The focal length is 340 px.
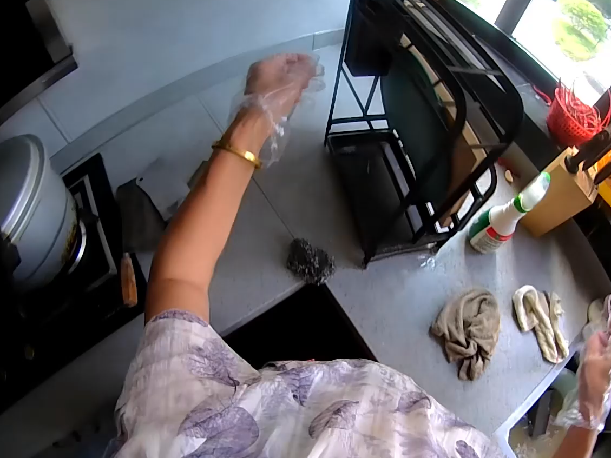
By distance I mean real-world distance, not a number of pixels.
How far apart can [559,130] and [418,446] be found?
758 millimetres

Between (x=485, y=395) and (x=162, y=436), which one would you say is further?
(x=485, y=395)

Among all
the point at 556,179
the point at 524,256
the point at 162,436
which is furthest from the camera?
the point at 524,256

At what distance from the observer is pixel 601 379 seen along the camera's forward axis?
0.857 ft

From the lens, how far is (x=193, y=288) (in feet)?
1.119

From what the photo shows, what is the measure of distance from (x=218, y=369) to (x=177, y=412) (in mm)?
71

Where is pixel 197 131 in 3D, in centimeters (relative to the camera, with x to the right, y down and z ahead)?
(-26.3, -24.5, 77.1)

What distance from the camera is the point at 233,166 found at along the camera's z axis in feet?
1.116

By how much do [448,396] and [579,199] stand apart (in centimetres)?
45.8

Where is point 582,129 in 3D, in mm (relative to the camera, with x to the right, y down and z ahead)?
(607, -262, 539)

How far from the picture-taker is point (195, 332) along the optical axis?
261 mm

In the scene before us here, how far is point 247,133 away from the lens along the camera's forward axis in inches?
13.16

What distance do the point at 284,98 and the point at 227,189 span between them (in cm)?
11.2

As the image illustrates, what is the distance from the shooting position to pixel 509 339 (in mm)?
559

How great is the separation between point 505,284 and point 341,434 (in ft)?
1.936

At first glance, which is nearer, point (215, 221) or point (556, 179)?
point (215, 221)

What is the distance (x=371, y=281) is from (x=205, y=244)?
1.142 ft

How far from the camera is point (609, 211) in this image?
1.770 feet

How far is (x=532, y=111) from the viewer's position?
0.646m

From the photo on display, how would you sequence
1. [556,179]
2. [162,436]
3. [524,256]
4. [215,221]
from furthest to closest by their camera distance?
[524,256] → [556,179] → [215,221] → [162,436]

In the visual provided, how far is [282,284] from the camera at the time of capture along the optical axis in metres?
0.583

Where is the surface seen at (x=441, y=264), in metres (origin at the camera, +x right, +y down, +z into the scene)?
(0.268, 0.064, 0.621)
